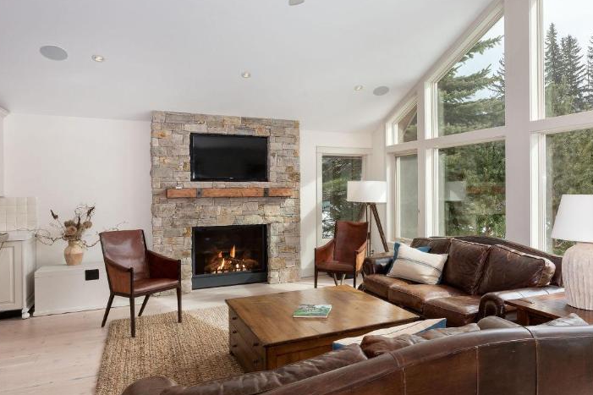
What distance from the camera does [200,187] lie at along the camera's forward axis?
602cm

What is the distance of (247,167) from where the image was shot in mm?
6257

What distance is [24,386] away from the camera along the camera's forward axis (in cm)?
333

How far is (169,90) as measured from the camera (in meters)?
5.38

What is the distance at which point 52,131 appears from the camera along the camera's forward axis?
5.62 m

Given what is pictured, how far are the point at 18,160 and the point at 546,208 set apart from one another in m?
5.89

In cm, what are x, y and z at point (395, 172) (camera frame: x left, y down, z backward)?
(-156, -40, -681)

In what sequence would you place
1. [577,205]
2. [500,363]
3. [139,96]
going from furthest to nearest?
[139,96] > [577,205] > [500,363]

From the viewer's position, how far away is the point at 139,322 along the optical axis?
4691 millimetres

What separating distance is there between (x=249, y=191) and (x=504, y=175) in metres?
3.28

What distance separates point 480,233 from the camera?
5.04 metres

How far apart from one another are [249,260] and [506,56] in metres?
4.25

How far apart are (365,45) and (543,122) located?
6.81 ft

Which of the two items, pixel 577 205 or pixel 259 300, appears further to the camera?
pixel 259 300

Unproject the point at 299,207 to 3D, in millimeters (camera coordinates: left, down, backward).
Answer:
(-55, 146, -6551)

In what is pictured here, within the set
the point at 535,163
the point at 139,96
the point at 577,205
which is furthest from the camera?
the point at 139,96

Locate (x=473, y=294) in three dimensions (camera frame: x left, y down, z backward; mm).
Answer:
(-1559, 855, -3772)

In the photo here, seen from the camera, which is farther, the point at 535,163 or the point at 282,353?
the point at 535,163

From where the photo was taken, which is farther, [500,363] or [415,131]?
[415,131]

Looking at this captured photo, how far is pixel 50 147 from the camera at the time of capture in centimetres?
562

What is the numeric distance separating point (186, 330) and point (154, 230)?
1812 millimetres

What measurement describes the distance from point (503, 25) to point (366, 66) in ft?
5.29

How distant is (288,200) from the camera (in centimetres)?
648
